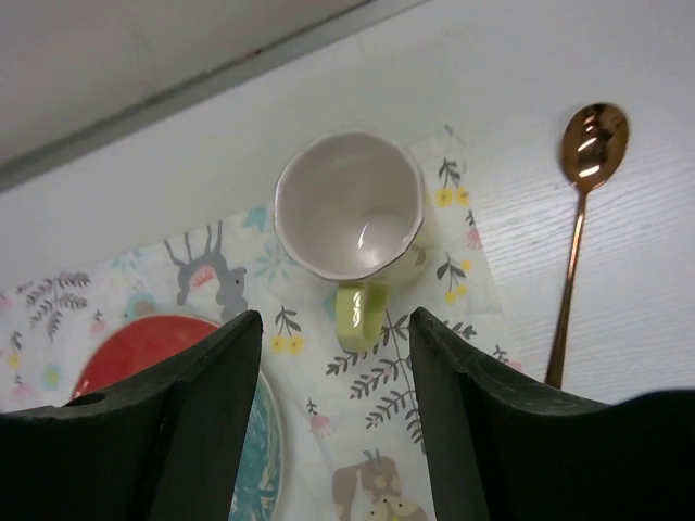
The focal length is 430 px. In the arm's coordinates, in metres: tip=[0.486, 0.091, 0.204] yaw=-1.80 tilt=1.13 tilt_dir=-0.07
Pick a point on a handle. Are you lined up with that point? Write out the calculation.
Handle: at (361, 301)
Going straight down, the gripper lands at: (419, 341)
Error right in the picture ≈ -0.013 m
Error up in the picture ≈ 0.017 m
Picture right, in the arm's axes = (cos(yaw), sin(yaw)) = (cos(-1.80), sin(-1.80)) = (-0.227, -0.974)
Picture up, in the arm's axes = (-sin(yaw), cos(yaw)) = (0.974, -0.227)
Move = error right × picture right + error up × picture up = -0.013 × (-0.227, -0.974) + 0.017 × (0.974, -0.227) = (0.020, 0.009) m
Goal = tip + move = (0.486, 0.091) + (0.020, 0.009) = (0.506, 0.100) m
Distance to move = √(0.020² + 0.009²) = 0.022 m
Lined up (within 0.02 m)? 0.022 ≥ 0.02, so no
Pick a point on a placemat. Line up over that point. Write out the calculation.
Placemat: at (349, 406)
Going straight down, the gripper lands at: (419, 341)
Error right in the picture ≈ -0.054 m
Error up in the picture ≈ -0.045 m
Picture right, in the arm's axes = (cos(yaw), sin(yaw)) = (cos(-1.80), sin(-1.80)) = (-0.227, -0.974)
Picture up, in the arm's axes = (-sin(yaw), cos(yaw)) = (0.974, -0.227)
Move = error right × picture right + error up × picture up = -0.054 × (-0.227, -0.974) + (-0.045) × (0.974, -0.227) = (-0.032, 0.063) m
Goal = tip + move = (0.486, 0.091) + (-0.032, 0.063) = (0.454, 0.154) m
Distance to move = √((-0.032)² + 0.063²) = 0.071 m
Lined up before moving (within 0.02 m)? 0.071 ≥ 0.02, so no
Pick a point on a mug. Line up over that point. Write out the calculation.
Mug: at (351, 195)
Going straight down, the gripper lands at: (419, 341)
Error right in the picture ≈ -0.028 m
Error up in the picture ≈ 0.089 m
Picture right, in the arm's axes = (cos(yaw), sin(yaw)) = (cos(-1.80), sin(-1.80)) = (-0.227, -0.974)
Picture up, in the arm's axes = (-sin(yaw), cos(yaw)) = (0.974, -0.227)
Move = error right × picture right + error up × picture up = -0.028 × (-0.227, -0.974) + 0.089 × (0.974, -0.227) = (0.093, 0.007) m
Goal = tip + move = (0.486, 0.091) + (0.093, 0.007) = (0.579, 0.098) m
Distance to move = √(0.093² + 0.007²) = 0.093 m
Lined up before moving (within 0.02 m)? 0.093 ≥ 0.02, so no
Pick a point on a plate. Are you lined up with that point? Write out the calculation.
Plate: at (150, 339)
Going straight down, the gripper lands at: (419, 341)
Error right in the picture ≈ -0.225 m
Error up in the picture ≈ 0.007 m
Picture right, in the arm's axes = (cos(yaw), sin(yaw)) = (cos(-1.80), sin(-1.80)) = (-0.227, -0.974)
Picture up, in the arm's axes = (-sin(yaw), cos(yaw)) = (0.974, -0.227)
Move = error right × picture right + error up × picture up = -0.225 × (-0.227, -0.974) + 0.007 × (0.974, -0.227) = (0.058, 0.218) m
Goal = tip + move = (0.486, 0.091) + (0.058, 0.218) = (0.544, 0.309) m
Distance to move = √(0.058² + 0.218²) = 0.226 m
Lined up (within 0.02 m)? 0.226 ≥ 0.02, so no
